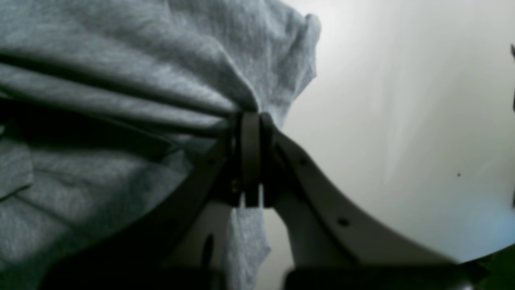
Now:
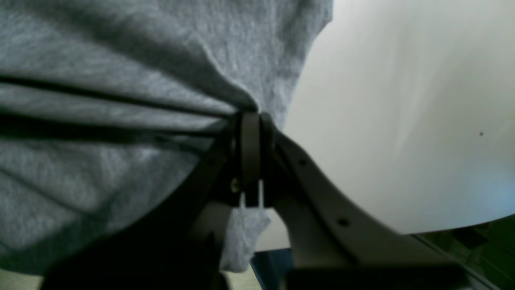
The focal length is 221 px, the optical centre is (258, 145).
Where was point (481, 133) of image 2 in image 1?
[463, 174]
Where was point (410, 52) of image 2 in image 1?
[385, 108]
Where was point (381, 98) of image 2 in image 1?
[362, 146]
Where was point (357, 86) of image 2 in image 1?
[340, 138]
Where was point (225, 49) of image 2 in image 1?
hidden
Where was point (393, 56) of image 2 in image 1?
[370, 111]
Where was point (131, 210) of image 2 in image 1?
hidden
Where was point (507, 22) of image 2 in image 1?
[470, 78]
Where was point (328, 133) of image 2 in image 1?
hidden
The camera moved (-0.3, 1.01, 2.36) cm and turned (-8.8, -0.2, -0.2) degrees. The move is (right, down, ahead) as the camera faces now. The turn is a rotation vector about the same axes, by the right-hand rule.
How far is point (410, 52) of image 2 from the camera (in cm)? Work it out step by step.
Match in image 1: (385, 108)
Lens distortion: small
With the camera's turn undone = (385, 108) rotated by (8.8, 0.2, 0.2) degrees = (391, 72)
Shift in y = 72 - 52 = 20 px
Pixels from centre = 72 - 145 = -73 px
Depth = (focal length * move down - pixels from centre * move ahead) / shift = (221 * 1.01 - (-73) * 2.36) / 20 = (223.21 - (-172.28)) / 20 = 395.49 / 20 = 19.8 cm
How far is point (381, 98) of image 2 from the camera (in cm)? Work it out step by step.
Match in image 1: (362, 146)
Lens distortion: small
With the camera's turn undone = (362, 146) rotated by (8.8, 0.2, 0.2) degrees = (364, 112)
Shift in x = 364 - 381 = -17 px
Pixels from centre = 364 - 258 = 106 px
Depth = (focal length * move right - pixels from centre * move ahead) / shift = (221 * (-0.3) - 106 * 2.36) / (-17) = (-66.3 - 250.16) / (-17) = -316.46 / (-17) = 18.6 cm
